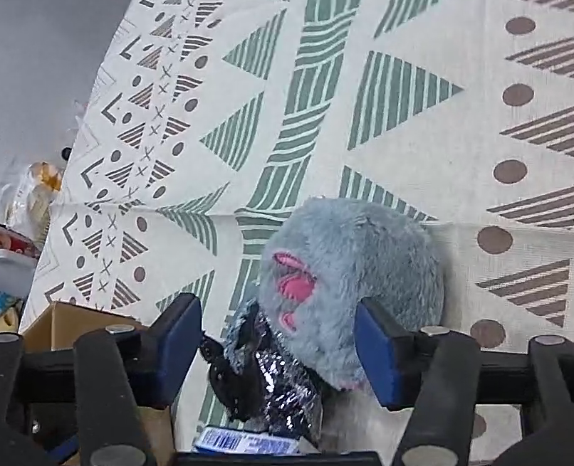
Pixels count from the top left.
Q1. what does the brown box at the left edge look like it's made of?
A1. It looks like cardboard.

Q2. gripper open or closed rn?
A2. open

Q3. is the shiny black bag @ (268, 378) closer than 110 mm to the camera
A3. no

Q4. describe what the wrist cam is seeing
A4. A gripper is over a table with a patterned cloth, with a fluffy grey plush, a shiny black crinkled item, a blue and white packet and part of a cardboard box in view.

